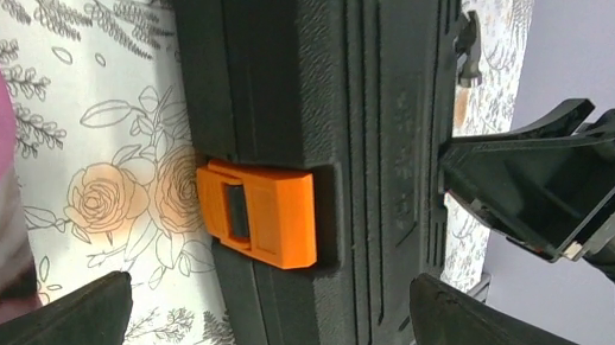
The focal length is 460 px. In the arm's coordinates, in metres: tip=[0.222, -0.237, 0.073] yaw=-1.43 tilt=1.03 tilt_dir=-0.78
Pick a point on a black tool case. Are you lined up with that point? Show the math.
Black tool case: pixel (317, 37)
Spot straight below the gripper: (142, 239)
Error right in the image: about 0.025 m
Error up in the image: about 0.075 m
Image right, in the arm's axes = (cos(yaw), sin(yaw)) = (cos(-1.43), sin(-1.43)) = (0.140, -0.990)
Image up, in the arm's axes = (-sin(yaw), cos(yaw)) = (0.990, 0.140)
Move = error right * image right + error up * image up = 0.025 * (0.140, -0.990) + 0.075 * (0.990, 0.140) = (0.078, -0.014) m
Goal = tip + move = (0.222, -0.237) + (0.078, -0.014) = (0.300, -0.251) m
Distance to move = sqrt(0.078^2 + (-0.014)^2) = 0.079 m
Lined up (within 0.02 m)? 0.079 >= 0.02, so no
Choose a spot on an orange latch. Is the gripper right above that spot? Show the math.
Orange latch: pixel (257, 206)
Spot straight below the gripper: (142, 239)
Error right in the image: about 0.022 m
Error up in the image: about 0.016 m
Image right, in the arm's axes = (cos(yaw), sin(yaw)) = (cos(-1.43), sin(-1.43)) = (0.140, -0.990)
Image up, in the arm's axes = (-sin(yaw), cos(yaw)) = (0.990, 0.140)
Move = error right * image right + error up * image up = 0.022 * (0.140, -0.990) + 0.016 * (0.990, 0.140) = (0.019, -0.020) m
Goal = tip + move = (0.222, -0.237) + (0.019, -0.020) = (0.241, -0.257) m
Distance to move = sqrt(0.019^2 + (-0.020)^2) = 0.028 m
Lined up (within 0.02 m)? 0.028 >= 0.02, so no
